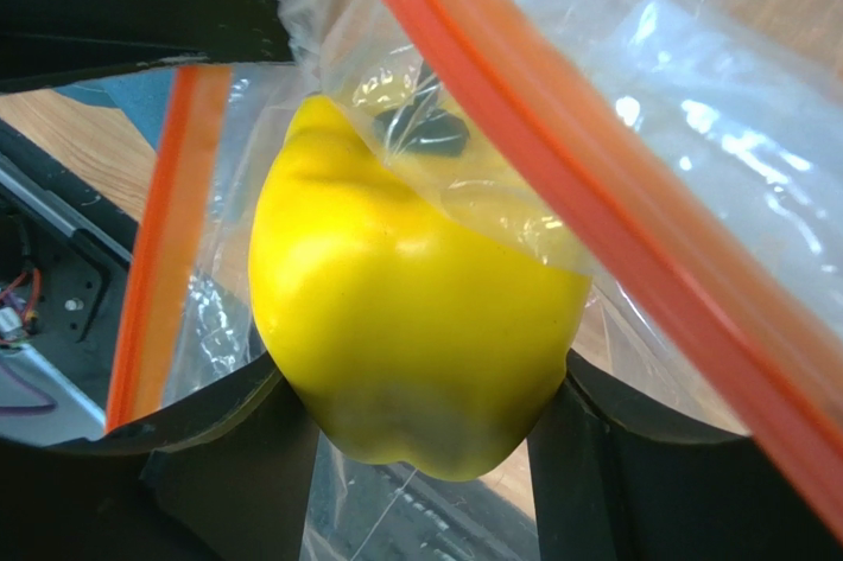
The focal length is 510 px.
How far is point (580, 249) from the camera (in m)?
0.09
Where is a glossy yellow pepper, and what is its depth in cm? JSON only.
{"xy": [417, 323], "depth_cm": 8.5}
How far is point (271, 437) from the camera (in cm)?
9.4
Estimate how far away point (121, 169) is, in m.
0.39
